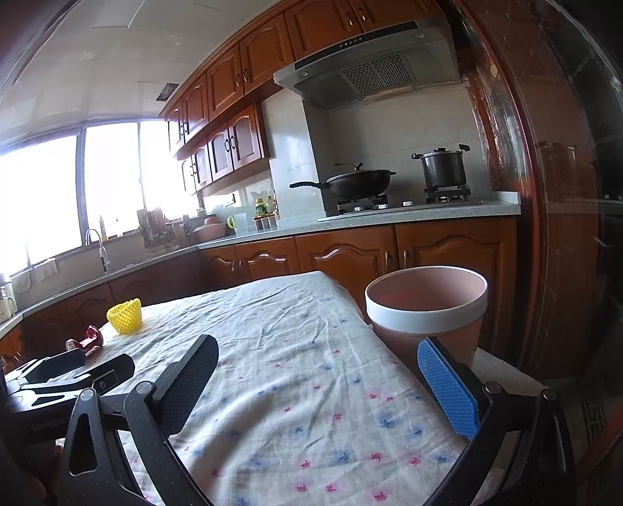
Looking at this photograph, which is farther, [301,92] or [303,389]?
[301,92]

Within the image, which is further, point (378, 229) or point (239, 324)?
point (378, 229)

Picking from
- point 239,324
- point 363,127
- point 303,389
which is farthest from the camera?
point 363,127

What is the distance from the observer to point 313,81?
0.985 m

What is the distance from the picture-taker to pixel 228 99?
1.228 meters

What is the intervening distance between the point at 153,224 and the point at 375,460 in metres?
2.008

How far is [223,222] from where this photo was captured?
210.9cm

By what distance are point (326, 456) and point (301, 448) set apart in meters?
0.021

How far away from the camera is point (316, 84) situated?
3.315 ft

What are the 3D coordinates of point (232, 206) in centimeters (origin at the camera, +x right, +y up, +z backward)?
(-76.8, 55.7, -205.4)

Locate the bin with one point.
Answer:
(426, 308)

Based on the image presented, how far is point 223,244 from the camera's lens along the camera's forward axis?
1.388 meters

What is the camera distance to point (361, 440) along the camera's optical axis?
137 millimetres

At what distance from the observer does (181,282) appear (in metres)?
1.450

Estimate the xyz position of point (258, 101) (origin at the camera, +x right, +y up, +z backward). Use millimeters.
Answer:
(-375, 1084, -1264)

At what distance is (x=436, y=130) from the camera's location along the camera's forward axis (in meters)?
1.037

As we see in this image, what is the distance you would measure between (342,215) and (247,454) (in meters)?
1.052

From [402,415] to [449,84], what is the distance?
4.943 ft
